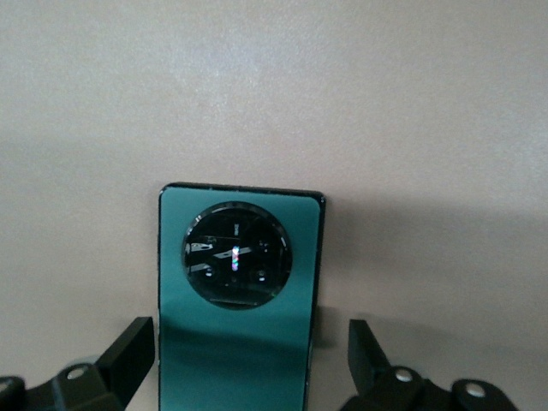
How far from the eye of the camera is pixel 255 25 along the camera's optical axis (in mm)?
138

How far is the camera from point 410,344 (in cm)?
15.5

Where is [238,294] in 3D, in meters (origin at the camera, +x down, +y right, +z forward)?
(0.037, -0.016, 0.141)

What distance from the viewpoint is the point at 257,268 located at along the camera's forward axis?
0.454 ft

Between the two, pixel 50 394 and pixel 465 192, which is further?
pixel 465 192

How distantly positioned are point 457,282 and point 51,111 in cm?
20.0

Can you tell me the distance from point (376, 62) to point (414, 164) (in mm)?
46

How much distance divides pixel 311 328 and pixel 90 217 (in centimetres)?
11.4

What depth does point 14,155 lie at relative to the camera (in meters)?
0.153

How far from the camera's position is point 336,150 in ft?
0.472

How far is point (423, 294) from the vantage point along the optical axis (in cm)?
15.1

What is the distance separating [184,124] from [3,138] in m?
0.086

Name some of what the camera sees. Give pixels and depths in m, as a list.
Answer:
- dark green phone (235, 350): 0.148 m

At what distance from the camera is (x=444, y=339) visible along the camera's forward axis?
15.3 cm

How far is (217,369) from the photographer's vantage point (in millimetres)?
150

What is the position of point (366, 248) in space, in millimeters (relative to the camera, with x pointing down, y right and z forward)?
(19, 41, 150)
